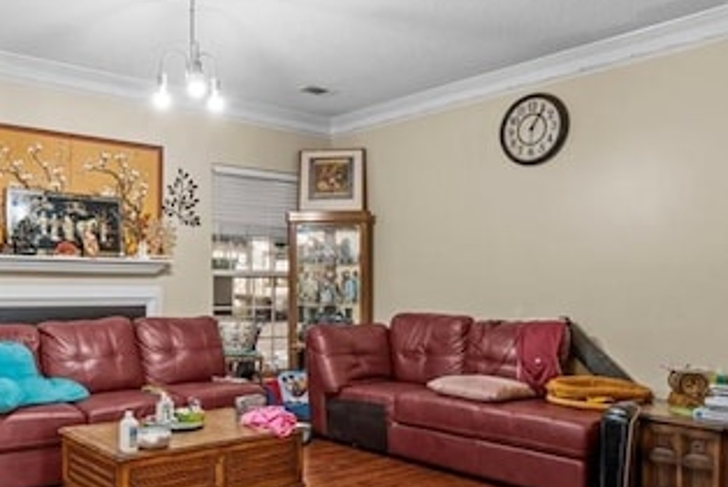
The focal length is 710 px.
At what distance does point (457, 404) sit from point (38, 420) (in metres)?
2.46

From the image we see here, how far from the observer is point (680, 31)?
4500 mm

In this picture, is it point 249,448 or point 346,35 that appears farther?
point 346,35

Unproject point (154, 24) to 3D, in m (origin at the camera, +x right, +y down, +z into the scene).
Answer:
(-1.24, -1.28, 4.09)

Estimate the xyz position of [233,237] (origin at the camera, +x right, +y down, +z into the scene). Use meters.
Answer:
(-1.12, -0.04, 5.88)

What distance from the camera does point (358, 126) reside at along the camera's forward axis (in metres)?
6.47

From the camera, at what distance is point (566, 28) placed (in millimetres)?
4533

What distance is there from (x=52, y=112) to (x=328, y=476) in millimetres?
3131

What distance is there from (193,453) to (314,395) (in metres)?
2.20

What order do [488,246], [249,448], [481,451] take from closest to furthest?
[249,448] < [481,451] < [488,246]

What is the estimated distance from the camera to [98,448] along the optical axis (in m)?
2.96

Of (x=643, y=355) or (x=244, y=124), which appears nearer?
(x=643, y=355)

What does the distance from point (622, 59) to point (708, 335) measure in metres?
1.76

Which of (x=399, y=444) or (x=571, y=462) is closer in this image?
(x=571, y=462)

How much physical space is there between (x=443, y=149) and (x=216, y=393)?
265cm

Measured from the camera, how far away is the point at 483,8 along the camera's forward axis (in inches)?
163

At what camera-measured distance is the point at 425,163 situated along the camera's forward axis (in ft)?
19.4

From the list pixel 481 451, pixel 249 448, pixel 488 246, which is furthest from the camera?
pixel 488 246

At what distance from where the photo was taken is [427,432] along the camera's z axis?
4464 mm

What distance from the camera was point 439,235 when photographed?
5.77 metres

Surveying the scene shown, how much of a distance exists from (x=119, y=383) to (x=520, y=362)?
264 centimetres

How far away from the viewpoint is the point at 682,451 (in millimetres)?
3676

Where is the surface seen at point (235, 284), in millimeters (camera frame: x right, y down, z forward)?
(-1113, 353, 5909)
